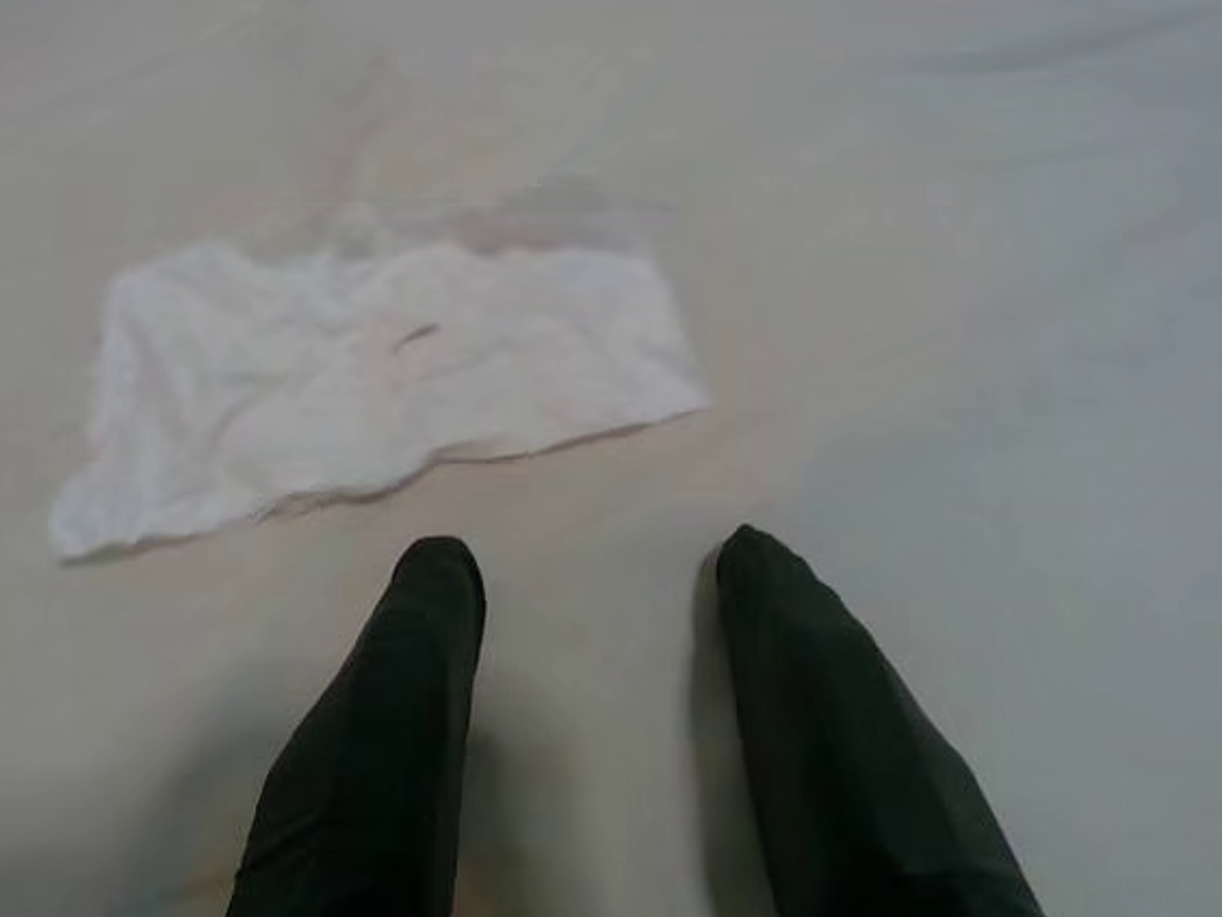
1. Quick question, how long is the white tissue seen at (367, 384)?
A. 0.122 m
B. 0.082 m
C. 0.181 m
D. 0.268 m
B.
